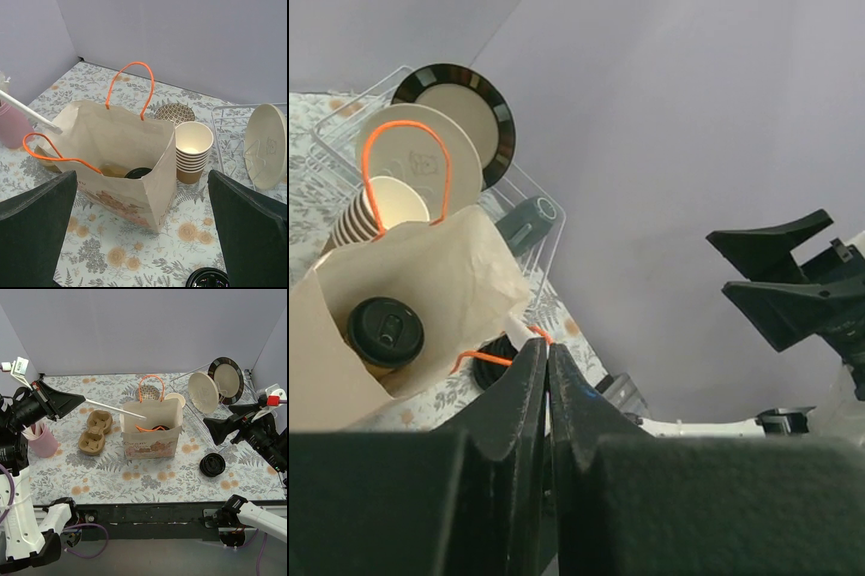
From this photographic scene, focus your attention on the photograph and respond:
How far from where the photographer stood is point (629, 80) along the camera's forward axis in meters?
0.865

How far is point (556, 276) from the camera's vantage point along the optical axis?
104.2cm

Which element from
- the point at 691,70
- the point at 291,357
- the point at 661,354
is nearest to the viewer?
the point at 291,357

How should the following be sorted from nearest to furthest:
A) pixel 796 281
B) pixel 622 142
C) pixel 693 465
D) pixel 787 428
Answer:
1. pixel 693 465
2. pixel 796 281
3. pixel 787 428
4. pixel 622 142

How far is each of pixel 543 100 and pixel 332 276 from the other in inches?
26.67

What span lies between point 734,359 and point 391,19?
0.856 metres

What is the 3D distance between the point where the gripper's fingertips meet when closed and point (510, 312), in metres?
0.353

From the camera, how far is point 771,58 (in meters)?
0.753

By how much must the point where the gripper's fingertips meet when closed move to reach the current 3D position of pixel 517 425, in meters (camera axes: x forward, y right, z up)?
(-0.071, 0.000, -0.004)

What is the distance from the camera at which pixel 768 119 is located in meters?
0.777

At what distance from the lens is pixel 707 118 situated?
82.0cm

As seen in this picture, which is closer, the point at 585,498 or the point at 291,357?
the point at 585,498

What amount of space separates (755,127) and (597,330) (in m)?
0.497

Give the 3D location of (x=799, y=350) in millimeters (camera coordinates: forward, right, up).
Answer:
(844, 390, -111)

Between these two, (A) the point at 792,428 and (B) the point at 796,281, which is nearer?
(B) the point at 796,281

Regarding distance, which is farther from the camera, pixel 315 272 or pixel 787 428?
pixel 787 428

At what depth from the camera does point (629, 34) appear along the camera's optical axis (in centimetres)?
84.5

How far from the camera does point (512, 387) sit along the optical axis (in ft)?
0.321

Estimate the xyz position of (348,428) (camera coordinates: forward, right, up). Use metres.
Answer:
(0.367, -0.184, -0.114)

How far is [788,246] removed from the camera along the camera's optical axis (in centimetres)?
49.4

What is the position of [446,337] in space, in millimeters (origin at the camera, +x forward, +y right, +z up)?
(558, -157, -60)

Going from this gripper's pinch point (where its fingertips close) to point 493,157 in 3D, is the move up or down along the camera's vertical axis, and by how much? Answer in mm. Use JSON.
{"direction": "up", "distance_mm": 249}

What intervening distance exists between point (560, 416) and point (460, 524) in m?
0.053

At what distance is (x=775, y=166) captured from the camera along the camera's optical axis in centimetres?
78.9

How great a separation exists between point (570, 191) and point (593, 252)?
0.135 meters

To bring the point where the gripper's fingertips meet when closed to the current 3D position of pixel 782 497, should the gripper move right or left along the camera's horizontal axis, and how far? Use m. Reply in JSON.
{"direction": "right", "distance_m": 0.023}

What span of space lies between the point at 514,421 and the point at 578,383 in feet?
0.085
